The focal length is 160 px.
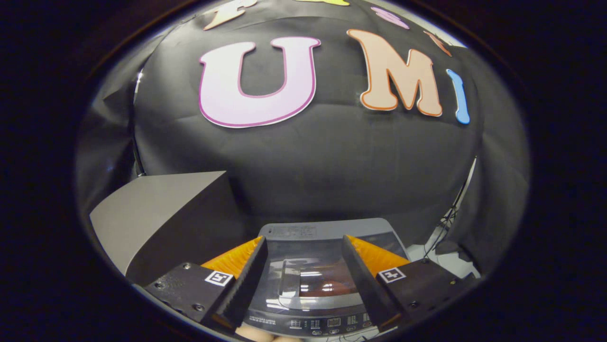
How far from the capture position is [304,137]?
1.020 ft

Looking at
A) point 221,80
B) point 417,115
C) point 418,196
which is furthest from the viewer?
point 418,196

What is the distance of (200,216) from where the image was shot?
18.7 centimetres

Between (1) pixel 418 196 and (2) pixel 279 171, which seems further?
(1) pixel 418 196

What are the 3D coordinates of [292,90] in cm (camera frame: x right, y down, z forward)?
(-3.1, -20.1, 26.8)

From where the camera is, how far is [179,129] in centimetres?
25.9

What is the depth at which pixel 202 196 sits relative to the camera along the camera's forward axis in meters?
0.201

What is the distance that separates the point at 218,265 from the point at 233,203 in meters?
0.252

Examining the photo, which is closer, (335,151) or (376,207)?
(335,151)

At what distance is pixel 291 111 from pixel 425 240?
0.977 m

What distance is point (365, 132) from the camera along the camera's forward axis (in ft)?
1.055

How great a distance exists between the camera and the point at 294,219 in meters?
0.409

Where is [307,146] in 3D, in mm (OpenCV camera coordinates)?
(-1, -73, 319)

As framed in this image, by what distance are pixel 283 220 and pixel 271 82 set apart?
385mm

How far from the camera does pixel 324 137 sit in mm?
316

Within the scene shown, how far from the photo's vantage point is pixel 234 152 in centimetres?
30.2

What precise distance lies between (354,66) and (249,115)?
0.887ft

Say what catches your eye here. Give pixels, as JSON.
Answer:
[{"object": "dark control panel", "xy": [308, 326]}, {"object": "clothes", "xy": [331, 284]}, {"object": "grey top-loading washing machine", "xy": [308, 266]}, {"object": "plain grey box", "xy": [160, 219]}]
